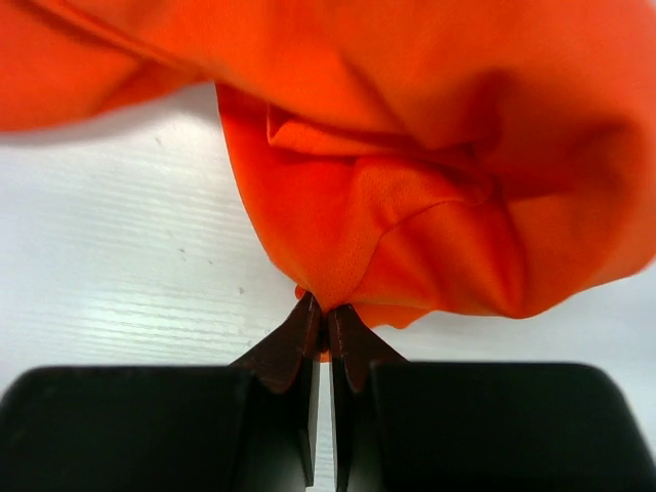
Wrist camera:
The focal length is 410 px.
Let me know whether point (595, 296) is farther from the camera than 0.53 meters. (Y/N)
N
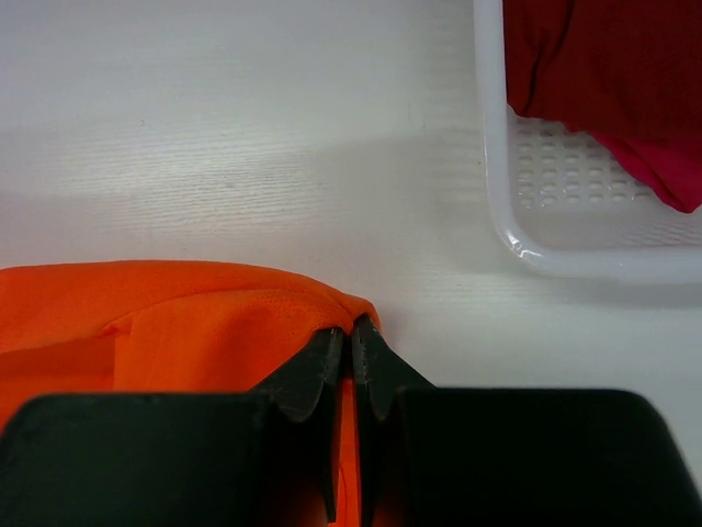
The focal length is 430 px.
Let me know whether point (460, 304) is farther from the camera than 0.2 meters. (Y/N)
Y
